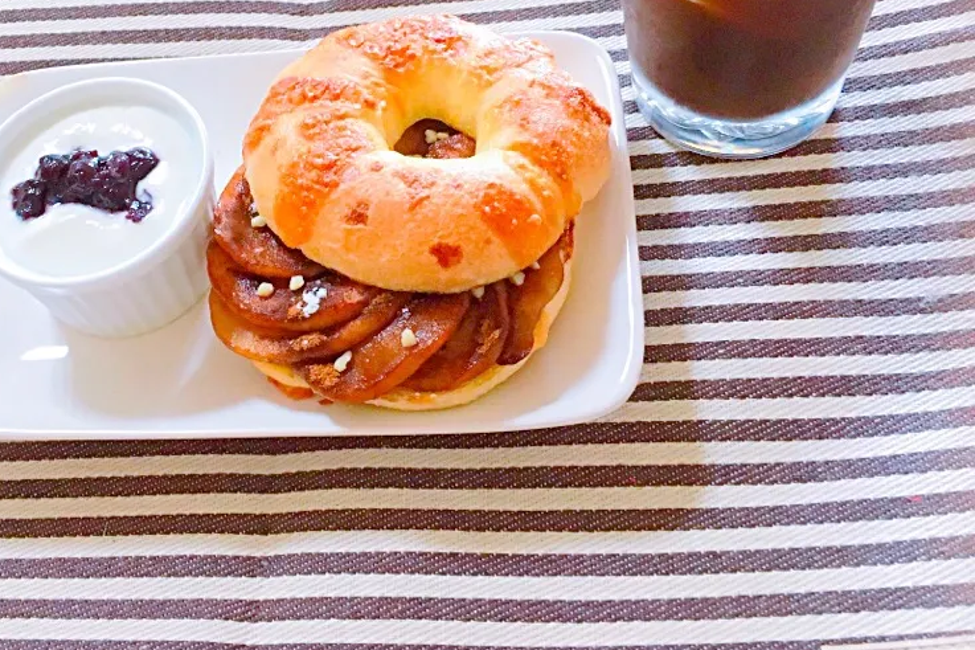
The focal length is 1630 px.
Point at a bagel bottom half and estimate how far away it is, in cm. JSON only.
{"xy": [454, 393], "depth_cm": 44.6}
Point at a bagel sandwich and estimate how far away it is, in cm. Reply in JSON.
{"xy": [406, 215], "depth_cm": 44.3}
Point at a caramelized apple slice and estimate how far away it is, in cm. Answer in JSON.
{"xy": [300, 340], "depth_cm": 45.2}
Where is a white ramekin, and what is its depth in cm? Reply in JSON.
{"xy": [136, 274], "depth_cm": 46.2}
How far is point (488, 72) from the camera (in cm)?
47.9
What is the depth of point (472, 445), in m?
0.458
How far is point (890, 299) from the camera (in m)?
0.465
